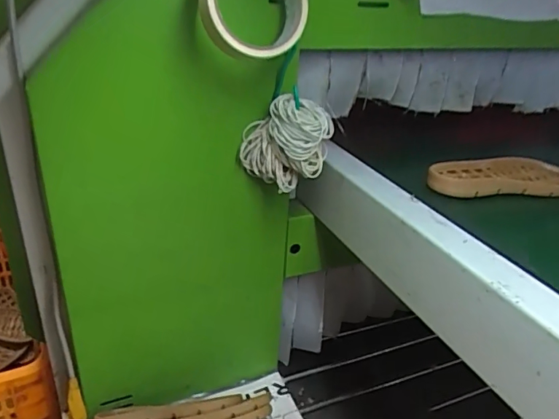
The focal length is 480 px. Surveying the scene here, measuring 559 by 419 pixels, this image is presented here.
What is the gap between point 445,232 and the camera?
417mm

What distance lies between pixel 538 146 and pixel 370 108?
32.5 cm

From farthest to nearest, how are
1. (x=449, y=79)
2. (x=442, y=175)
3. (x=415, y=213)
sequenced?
(x=449, y=79)
(x=442, y=175)
(x=415, y=213)

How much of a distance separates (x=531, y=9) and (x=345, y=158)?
1.259ft

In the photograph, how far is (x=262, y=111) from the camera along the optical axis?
1.668ft

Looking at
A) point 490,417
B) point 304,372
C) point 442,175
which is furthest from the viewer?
point 304,372

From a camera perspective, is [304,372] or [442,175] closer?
[442,175]

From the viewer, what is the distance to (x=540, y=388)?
31.8cm

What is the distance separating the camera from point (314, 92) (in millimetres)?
567

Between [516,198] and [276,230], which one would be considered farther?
[276,230]

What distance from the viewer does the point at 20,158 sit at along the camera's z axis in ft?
1.604

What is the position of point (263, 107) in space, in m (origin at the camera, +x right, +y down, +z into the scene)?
(-0.016, -0.105, 0.502)

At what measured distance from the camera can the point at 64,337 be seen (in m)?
0.573

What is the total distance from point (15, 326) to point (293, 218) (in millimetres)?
918

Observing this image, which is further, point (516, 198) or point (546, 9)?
point (546, 9)

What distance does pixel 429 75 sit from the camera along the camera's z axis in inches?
24.14

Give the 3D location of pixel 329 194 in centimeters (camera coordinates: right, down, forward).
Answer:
(6.0, -1.7, 57.7)

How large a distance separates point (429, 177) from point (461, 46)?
0.195 meters

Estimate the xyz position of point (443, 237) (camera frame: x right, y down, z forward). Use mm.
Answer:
(141, 24, 413)

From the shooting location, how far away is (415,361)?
0.778 m

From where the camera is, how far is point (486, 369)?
360mm

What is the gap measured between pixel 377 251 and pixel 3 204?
0.415m

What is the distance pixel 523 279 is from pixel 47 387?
69.7 centimetres
